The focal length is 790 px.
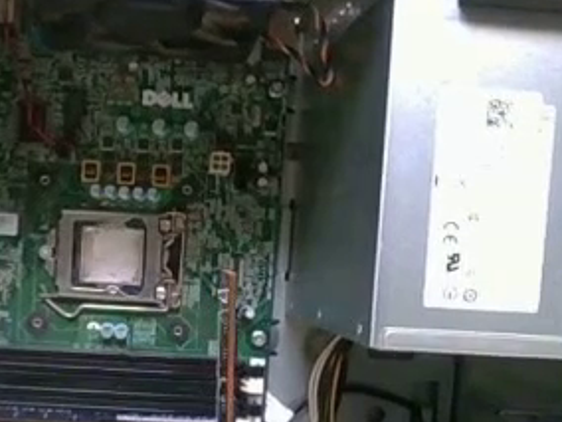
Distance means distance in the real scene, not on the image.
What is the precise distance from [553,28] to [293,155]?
0.534 feet

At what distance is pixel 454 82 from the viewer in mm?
294

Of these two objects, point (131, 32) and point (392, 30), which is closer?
point (392, 30)

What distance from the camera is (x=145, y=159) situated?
41.2 cm

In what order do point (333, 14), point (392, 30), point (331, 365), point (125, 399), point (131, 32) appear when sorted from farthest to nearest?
point (331, 365) > point (125, 399) > point (333, 14) > point (131, 32) > point (392, 30)

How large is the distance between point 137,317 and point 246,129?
4.52 inches

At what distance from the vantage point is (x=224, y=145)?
16.56 inches

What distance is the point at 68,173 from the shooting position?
0.404 metres

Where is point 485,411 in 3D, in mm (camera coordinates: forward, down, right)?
(404, 101, 102)

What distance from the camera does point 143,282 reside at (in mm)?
404

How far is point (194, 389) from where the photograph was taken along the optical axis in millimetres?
401

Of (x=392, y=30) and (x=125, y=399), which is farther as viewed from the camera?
(x=125, y=399)

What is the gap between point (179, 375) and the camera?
40.3 cm

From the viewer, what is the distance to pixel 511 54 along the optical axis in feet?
0.979

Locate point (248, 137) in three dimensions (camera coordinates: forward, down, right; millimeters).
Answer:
(423, -38, -18)

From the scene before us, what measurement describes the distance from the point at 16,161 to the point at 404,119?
0.691 feet

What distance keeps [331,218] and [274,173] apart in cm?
7.9

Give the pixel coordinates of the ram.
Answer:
(228, 401)
